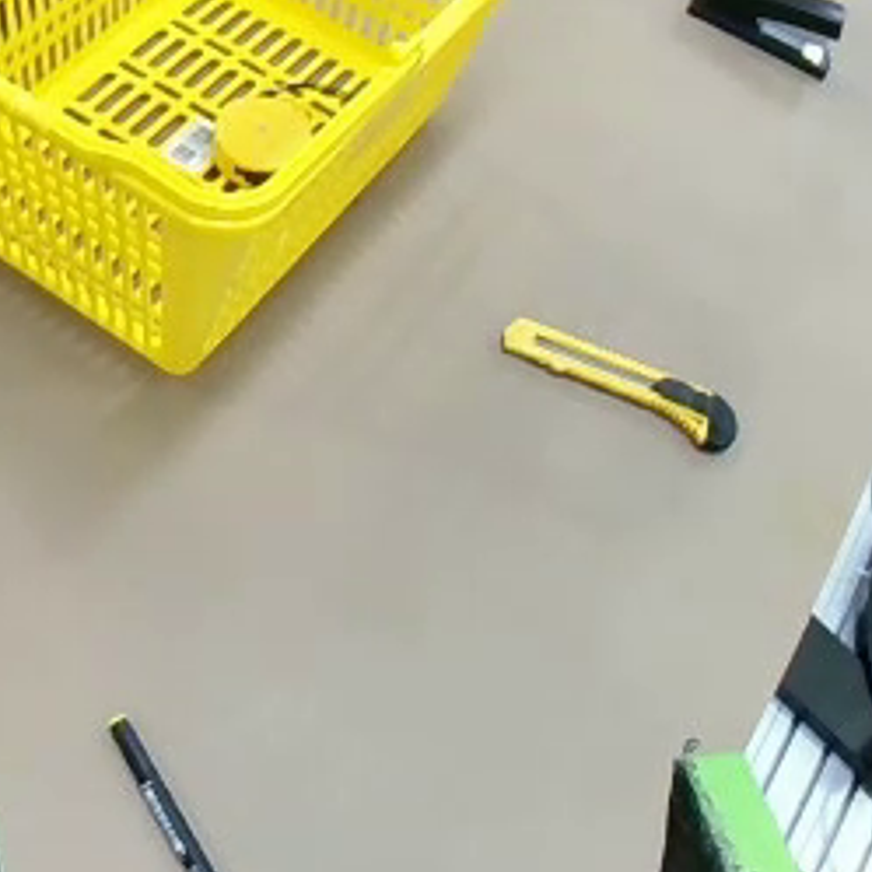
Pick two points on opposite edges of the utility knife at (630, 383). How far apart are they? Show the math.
Actual size ~ 14.6 cm
Endpoints: (508, 322), (734, 435)
Size in pixels = sqrt((734 - 508)**2 + (435 - 322)**2) = 253 px
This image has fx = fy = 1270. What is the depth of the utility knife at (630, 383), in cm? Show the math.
Depth = focal length * actual size / size in pixels = 1270 * 14.6 / 253 = 73.3 cm
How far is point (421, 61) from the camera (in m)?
0.558
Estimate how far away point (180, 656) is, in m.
0.592
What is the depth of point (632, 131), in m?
0.816
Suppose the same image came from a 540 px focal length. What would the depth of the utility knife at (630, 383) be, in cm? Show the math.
Depth = focal length * actual size / size in pixels = 540 * 14.6 / 253 = 31.2 cm
